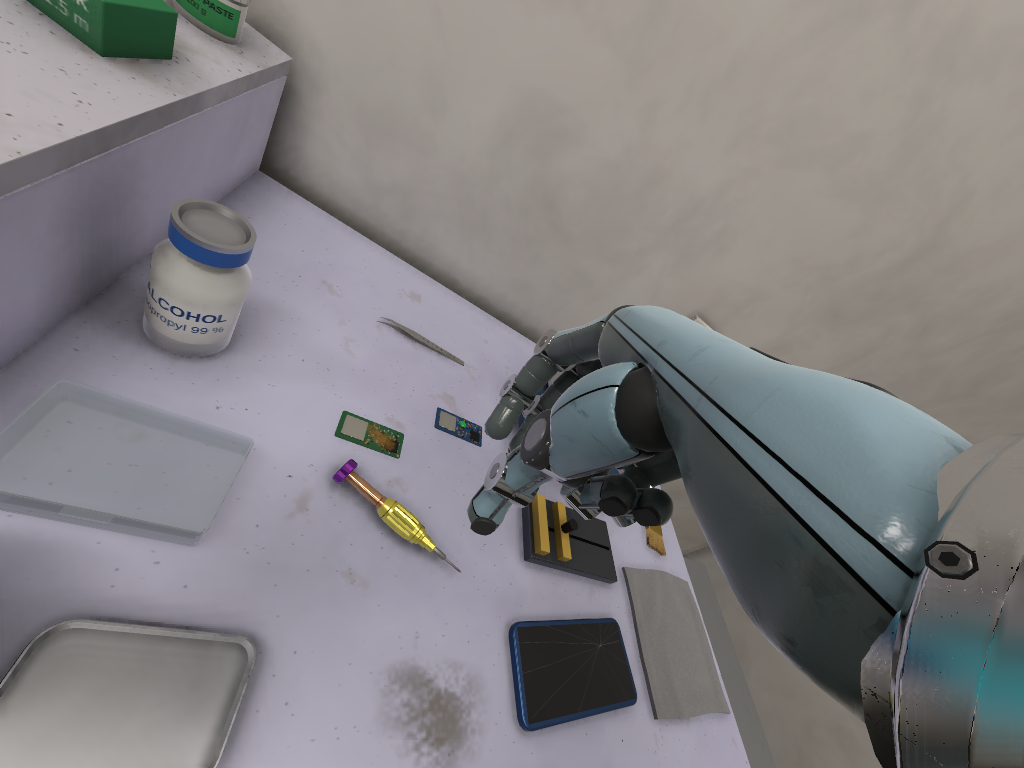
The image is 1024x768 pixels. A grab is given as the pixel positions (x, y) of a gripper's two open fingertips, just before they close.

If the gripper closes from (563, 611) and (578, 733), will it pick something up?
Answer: Yes

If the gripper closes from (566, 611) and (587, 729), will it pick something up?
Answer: Yes

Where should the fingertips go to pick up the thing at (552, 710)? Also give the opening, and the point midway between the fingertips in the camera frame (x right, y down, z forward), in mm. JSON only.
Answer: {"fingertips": [[563, 609], [586, 733]], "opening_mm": 90, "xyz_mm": [56, 253, 344]}

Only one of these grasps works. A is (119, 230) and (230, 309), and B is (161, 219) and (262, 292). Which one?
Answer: B

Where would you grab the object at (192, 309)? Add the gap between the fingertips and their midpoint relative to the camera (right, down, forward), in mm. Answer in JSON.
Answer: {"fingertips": [[137, 241], [265, 281]], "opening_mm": 66, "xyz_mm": [-200, -80, 251]}

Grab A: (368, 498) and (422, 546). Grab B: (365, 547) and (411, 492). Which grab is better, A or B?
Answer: B

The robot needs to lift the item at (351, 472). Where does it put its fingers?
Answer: [[377, 537], [403, 500]]

